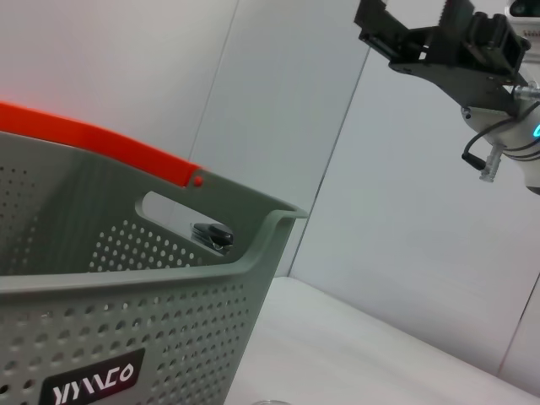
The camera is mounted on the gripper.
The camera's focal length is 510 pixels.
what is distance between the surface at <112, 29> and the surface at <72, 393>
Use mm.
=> ~367 millimetres
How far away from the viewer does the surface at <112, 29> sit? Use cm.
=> ~49.1 centimetres
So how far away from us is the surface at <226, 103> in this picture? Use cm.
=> ~66.4 centimetres
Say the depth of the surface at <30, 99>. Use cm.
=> ~44.8 centimetres
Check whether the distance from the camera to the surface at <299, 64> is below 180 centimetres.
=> yep
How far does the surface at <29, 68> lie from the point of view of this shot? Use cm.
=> ~43.9 centimetres
